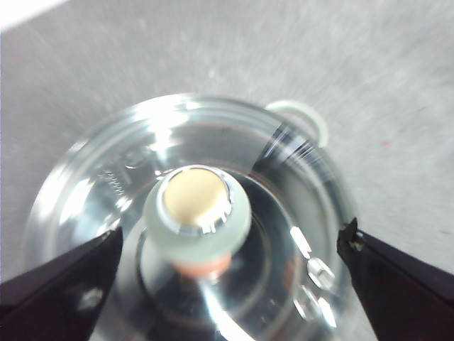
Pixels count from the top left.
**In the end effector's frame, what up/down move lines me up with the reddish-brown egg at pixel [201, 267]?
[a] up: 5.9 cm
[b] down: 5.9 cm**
b

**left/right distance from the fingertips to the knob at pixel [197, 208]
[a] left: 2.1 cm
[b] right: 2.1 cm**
a

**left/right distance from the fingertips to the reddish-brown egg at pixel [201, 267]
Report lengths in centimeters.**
Left: 2.0 cm.

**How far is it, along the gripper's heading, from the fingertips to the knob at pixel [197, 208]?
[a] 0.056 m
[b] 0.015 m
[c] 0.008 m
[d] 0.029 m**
a

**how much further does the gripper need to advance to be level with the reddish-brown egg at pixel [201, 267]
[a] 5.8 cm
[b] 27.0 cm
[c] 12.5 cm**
a

